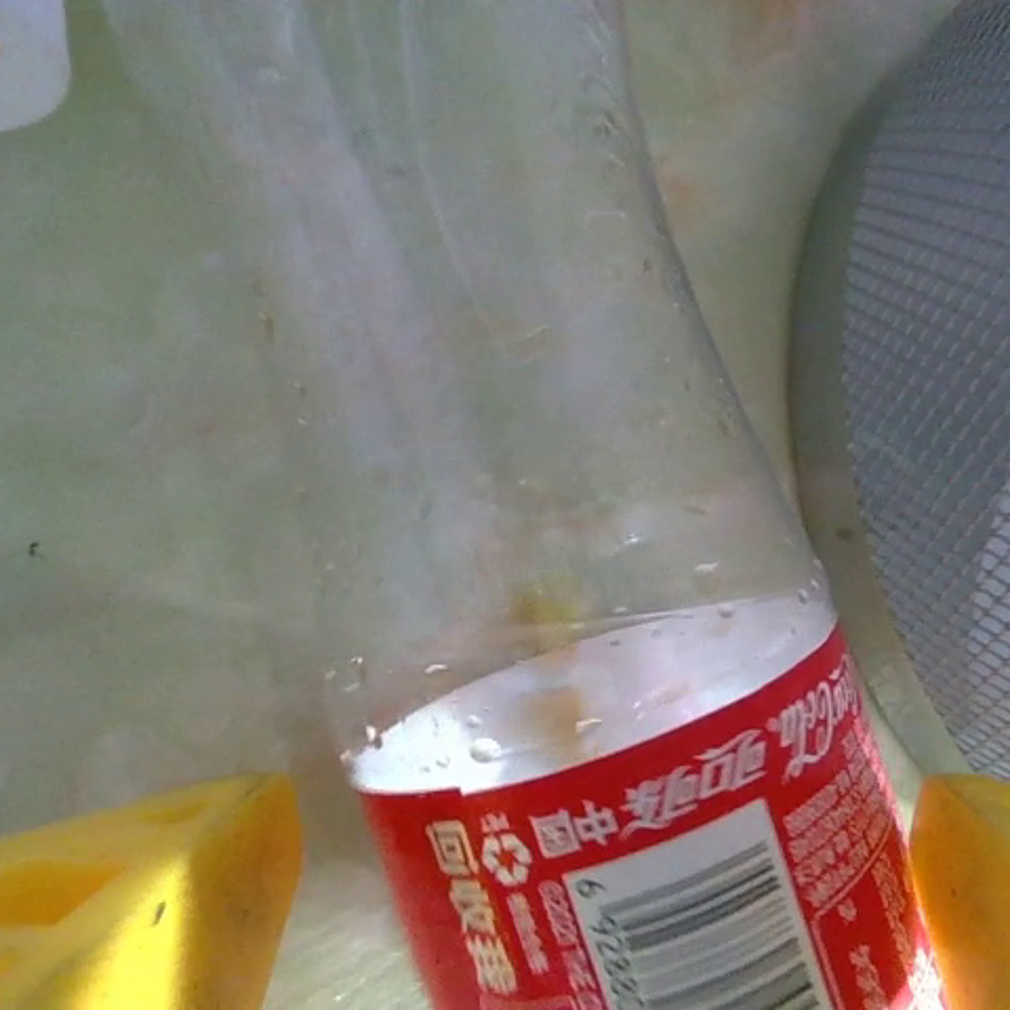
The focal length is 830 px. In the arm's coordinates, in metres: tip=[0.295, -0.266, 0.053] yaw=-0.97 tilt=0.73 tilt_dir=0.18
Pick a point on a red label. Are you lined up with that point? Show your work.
Red label: at (636, 840)
Spot straight below the gripper: (602, 762)
Offset right in the image ≈ -0.004 m
Offset up in the image ≈ -0.004 m
Image right, in the arm's axes = (cos(yaw), sin(yaw)) = (cos(-0.97), sin(-0.97)) = (0.565, -0.825)
Image up, in the arm's axes = (-sin(yaw), cos(yaw)) = (0.825, 0.565)
Move = offset right × image right + offset up × image up = -0.004 × (0.565, -0.825) + (-0.004) × (0.825, 0.565) = (-0.006, 0.001) m
Goal = tip + move = (0.295, -0.266) + (-0.006, 0.001) = (0.289, -0.265) m
Distance to move = √((-0.006)² + 0.001²) = 0.006 m
Lined up (within 0.02 m)? 0.006 < 0.02, so yes
